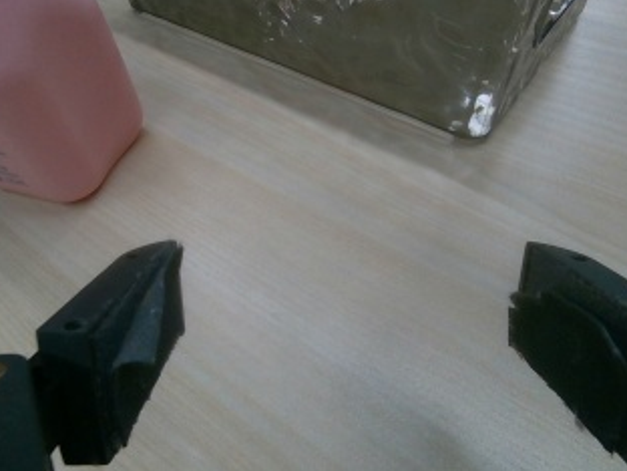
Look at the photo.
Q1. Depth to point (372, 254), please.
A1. Close to 174 millimetres.

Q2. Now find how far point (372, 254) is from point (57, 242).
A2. That's roughly 134 millimetres.

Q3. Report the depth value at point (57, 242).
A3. 185 millimetres or so.

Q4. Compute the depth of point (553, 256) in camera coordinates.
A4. Depth: 85 millimetres.

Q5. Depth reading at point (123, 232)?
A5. It's about 186 millimetres away.

